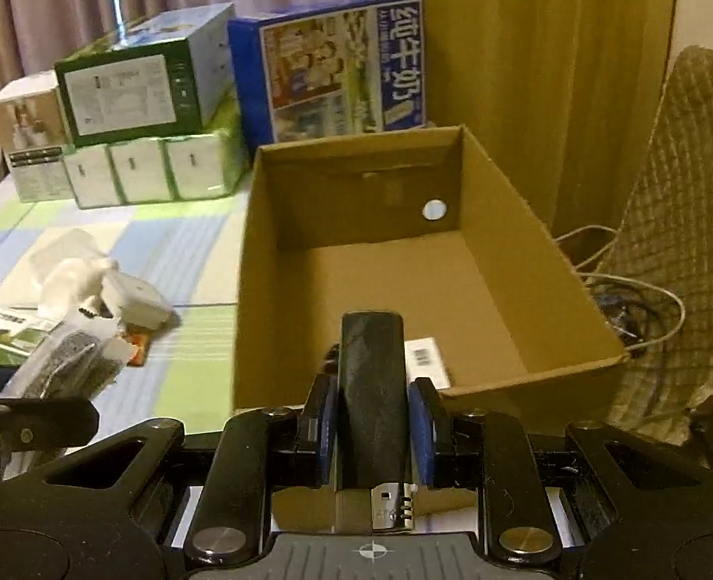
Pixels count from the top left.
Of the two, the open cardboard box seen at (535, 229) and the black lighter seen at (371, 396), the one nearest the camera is the black lighter.
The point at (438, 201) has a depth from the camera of 56.6 cm.
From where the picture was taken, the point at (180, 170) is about 66.5 cm away.
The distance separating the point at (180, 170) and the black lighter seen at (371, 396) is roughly 61.4 cm.
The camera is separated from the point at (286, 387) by 42.0 cm.
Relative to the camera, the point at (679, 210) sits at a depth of 73.2 cm.
